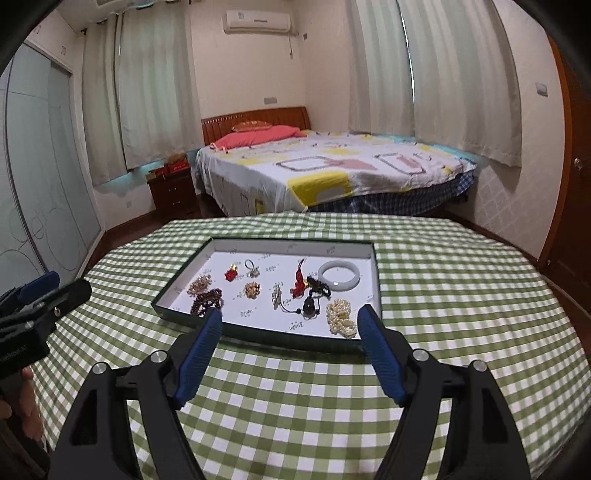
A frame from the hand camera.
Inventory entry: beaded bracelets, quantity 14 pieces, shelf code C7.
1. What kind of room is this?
A bedroom
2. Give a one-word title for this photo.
Trinkets
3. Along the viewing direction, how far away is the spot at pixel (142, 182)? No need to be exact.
approx. 2.0 m
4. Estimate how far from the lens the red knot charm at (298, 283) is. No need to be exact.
approx. 0.3 m
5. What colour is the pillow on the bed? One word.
Red
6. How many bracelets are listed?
14 pieces
